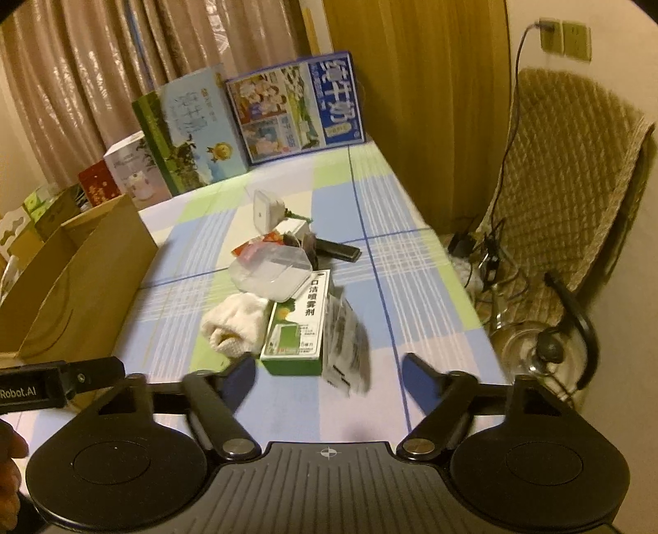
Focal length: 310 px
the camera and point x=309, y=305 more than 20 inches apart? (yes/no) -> no
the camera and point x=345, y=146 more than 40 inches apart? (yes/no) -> no
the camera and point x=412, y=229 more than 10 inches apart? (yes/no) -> yes
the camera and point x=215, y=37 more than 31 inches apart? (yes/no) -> yes
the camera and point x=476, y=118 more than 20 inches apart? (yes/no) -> yes
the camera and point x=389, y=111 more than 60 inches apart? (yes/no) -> no
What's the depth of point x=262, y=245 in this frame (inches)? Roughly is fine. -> ~15 inches
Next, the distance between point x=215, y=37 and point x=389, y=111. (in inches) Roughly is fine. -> ~43 inches
